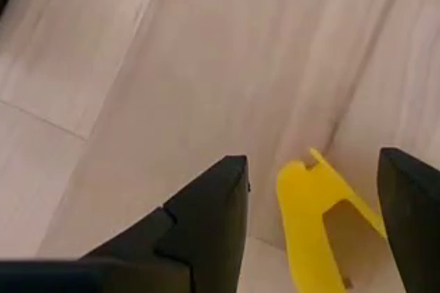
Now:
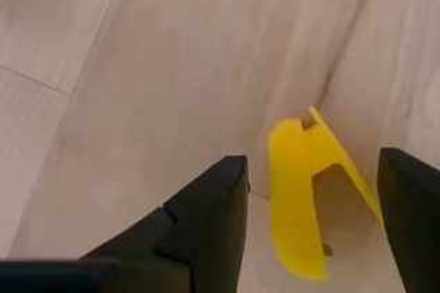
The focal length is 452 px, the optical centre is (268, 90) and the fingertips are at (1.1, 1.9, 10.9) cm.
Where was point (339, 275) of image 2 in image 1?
out of view
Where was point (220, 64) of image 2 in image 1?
[230, 112]
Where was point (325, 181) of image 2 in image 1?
[335, 218]
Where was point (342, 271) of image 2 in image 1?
out of view
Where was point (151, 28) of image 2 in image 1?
[167, 77]
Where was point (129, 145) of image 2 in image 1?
[143, 186]
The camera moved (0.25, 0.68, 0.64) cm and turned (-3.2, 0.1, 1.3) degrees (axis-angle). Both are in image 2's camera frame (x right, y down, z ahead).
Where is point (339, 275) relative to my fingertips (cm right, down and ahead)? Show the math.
In image 1: out of view, so can't triangulate
Estimated depth ≈ 12.1 cm
Right of the camera = (x - centre x) * depth / focal length = (339 - 268) * 12.1 / 452 = 1.9 cm
Down from the camera = (y - centre y) * depth / focal length = (275 - 90) * 12.1 / 452 = 5.0 cm
Offset = (right, down, depth) - fingertips = (1.9, 5.0, 12.1) - (1.1, 1.9, 10.9) = (0.8, 3.1, 1.2) cm
Between the fingers? no
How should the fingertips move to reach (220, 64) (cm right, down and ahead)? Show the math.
In image 1: (230, 112)
Lens distortion: small
With the camera's turn undone = (230, 112) rotated by (3.2, -0.1, -1.3) degrees = (229, 88)
Shift in y = 88 - 64 = 24 px
Pixels from centre = 88 - 90 = -2 px
Depth = (focal length * move down - pixels from centre * move ahead) / shift = (452 * 0.68 - (-2) * 0.64) / 24 = (307.36 - (-1.28)) / 24 = 308.64 / 24 = 12.9 cm
Right of the camera = (x - centre x) * depth / focal length = (220 - 268) * 12.9 / 452 = -1.4 cm
Down from the camera = (y - centre y) * depth / focal length = (64 - 90) * 12.9 / 452 = -0.7 cm
Offset = (right, down, depth) - fingertips = (-1.4, -0.7, 12.9) - (1.1, 1.9, 10.9) = (-2.5, -2.6, 2.0) cm
Between the fingers? no
